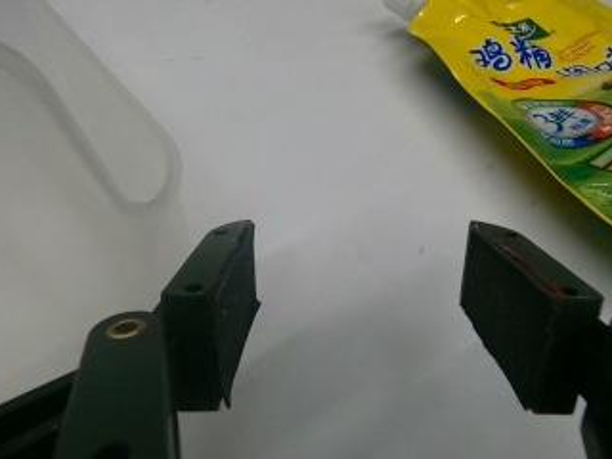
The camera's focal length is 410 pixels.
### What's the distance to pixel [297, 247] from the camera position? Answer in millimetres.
about 140 millimetres

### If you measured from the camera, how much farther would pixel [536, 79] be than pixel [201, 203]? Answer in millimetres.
about 42 millimetres

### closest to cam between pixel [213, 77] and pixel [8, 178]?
pixel [8, 178]

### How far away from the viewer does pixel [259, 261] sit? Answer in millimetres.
about 137 millimetres

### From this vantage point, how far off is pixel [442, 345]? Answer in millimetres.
about 117 millimetres

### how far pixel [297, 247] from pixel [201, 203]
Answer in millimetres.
about 41 millimetres

